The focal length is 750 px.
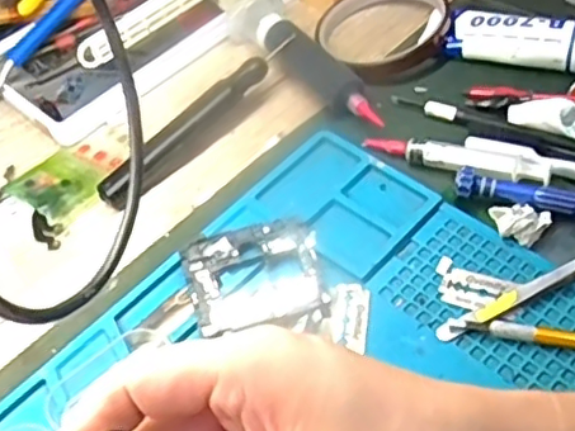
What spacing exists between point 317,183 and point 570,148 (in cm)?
14.2

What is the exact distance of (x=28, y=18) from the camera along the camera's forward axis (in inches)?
20.16

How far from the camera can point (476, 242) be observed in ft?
1.275

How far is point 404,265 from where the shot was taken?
1.263 ft

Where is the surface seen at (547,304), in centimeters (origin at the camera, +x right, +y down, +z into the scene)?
(12.8, 4.4, 35.9)

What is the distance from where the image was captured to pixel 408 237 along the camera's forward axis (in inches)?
15.50

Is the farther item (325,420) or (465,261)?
(465,261)

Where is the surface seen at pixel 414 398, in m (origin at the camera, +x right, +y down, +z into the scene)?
(0.036, 0.052, 0.207)

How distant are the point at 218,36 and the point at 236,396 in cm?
34.9

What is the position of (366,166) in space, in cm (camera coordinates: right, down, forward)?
(4.5, -2.7, 42.7)

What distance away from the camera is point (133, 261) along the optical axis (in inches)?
16.29

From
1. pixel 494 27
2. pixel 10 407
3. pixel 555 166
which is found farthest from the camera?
pixel 494 27

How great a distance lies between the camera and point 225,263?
1.285ft

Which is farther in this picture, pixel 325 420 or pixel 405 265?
pixel 405 265

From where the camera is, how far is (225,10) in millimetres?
512

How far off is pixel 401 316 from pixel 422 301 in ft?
0.045

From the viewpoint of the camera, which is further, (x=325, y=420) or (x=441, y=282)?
(x=441, y=282)

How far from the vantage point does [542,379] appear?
0.335 m

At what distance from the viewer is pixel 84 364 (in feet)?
1.198

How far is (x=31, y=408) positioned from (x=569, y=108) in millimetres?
322

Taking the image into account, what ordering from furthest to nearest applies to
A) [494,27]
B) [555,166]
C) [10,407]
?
[494,27] → [555,166] → [10,407]

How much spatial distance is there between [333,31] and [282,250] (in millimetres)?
187

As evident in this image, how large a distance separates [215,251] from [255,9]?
0.190 metres
